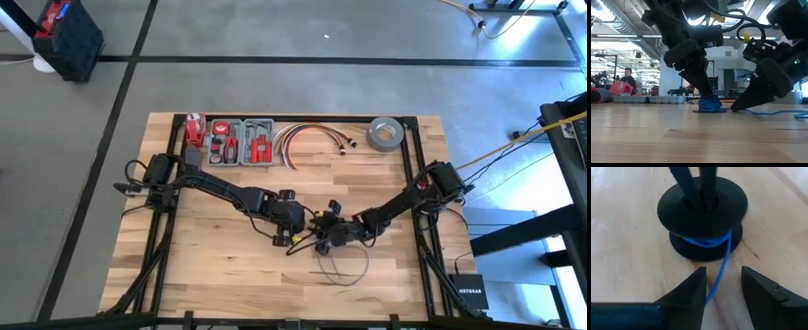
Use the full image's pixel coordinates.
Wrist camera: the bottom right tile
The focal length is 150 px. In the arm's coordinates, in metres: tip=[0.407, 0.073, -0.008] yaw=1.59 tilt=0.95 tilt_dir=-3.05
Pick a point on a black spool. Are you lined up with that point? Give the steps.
Black spool: pixel (702, 210)
Where the gripper would land if it went straight down: (725, 275)
Gap right in the picture ~ -0.013 m
Gap up in the picture ~ 0.036 m
Picture right, in the arm's axes = (cos(yaw), sin(yaw)) = (cos(1.59), sin(1.59)) = (-0.019, 1.000)
Picture up, in the arm's axes = (-sin(yaw), cos(yaw)) = (-1.000, -0.019)
Move = gap right * picture right + gap up * picture up = -0.013 * (-0.019, 1.000) + 0.036 * (-1.000, -0.019) = (-0.036, -0.014) m
New position = tip + move = (0.407, 0.073) + (-0.036, -0.014) = (0.371, 0.059) m
Distance to move = sqrt((-0.036)**2 + (-0.014)**2) = 0.039 m
Lined up (within 0.02 m)? 0.039 >= 0.02, so no
